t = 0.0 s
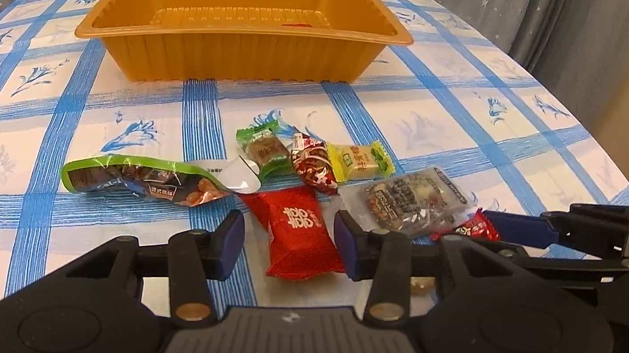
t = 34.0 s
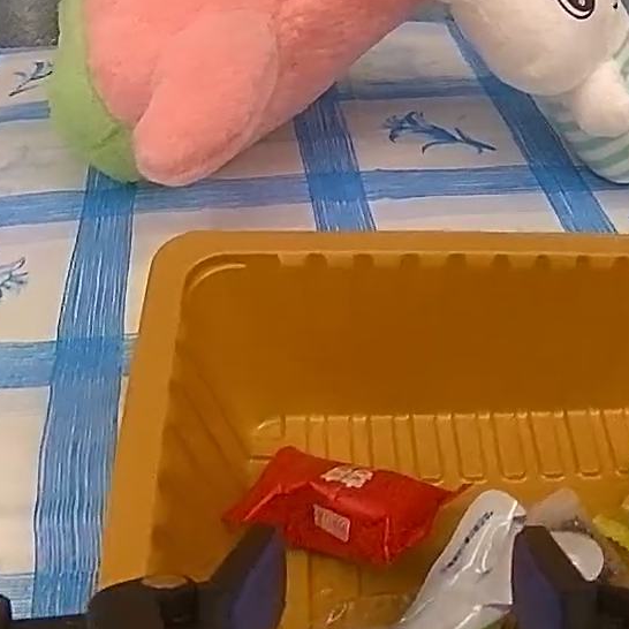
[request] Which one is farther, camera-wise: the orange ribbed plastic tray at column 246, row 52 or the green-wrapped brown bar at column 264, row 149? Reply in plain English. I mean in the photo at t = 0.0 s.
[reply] Looking at the orange ribbed plastic tray at column 246, row 52 and the green-wrapped brown bar at column 264, row 149, the one further back is the orange ribbed plastic tray.
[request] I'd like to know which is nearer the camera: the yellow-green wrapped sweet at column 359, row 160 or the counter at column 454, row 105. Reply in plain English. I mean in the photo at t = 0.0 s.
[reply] Out of the yellow-green wrapped sweet at column 359, row 160 and the counter at column 454, row 105, closest to the camera is the yellow-green wrapped sweet.
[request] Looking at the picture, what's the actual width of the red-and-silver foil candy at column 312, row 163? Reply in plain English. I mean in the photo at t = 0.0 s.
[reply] The red-and-silver foil candy at column 312, row 163 is approximately 2.3 centimetres in width.
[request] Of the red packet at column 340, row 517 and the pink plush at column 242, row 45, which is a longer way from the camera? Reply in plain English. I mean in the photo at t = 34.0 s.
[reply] Measured from the camera, the farther of the red packet at column 340, row 517 and the pink plush at column 242, row 45 is the pink plush.
